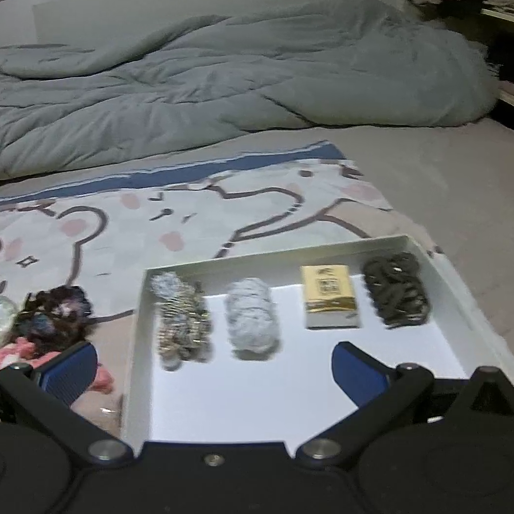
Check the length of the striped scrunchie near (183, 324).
approximately 9.3cm
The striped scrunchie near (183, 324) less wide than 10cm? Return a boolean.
true
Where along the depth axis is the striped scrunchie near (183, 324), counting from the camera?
approximately 34.7cm
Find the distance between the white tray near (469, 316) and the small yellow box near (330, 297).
approximately 14.9cm
